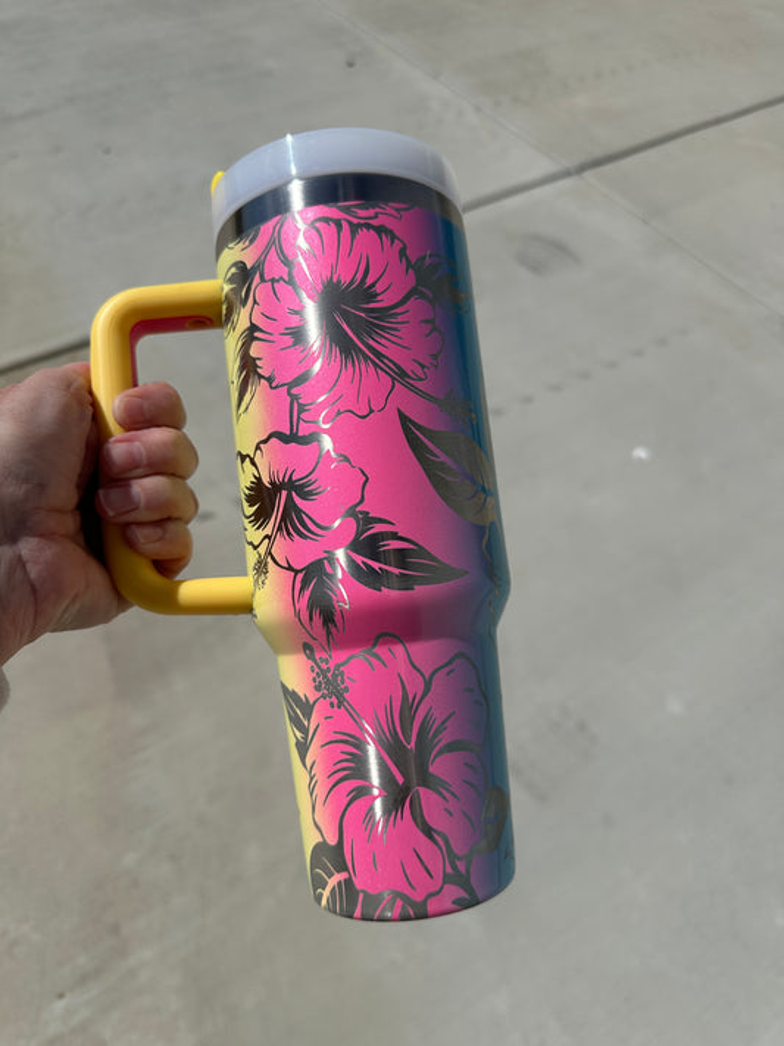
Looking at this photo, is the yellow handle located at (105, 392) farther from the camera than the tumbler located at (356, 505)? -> Yes
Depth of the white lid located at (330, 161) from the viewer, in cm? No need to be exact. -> The depth is 48 cm.
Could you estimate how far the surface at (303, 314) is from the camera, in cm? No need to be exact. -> Estimated at 47 cm.
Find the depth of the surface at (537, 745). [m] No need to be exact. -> Depth: 0.69 m.
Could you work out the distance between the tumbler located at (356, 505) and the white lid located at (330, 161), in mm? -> The distance is about 117 mm.
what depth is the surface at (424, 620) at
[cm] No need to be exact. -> Looks like 46 cm.
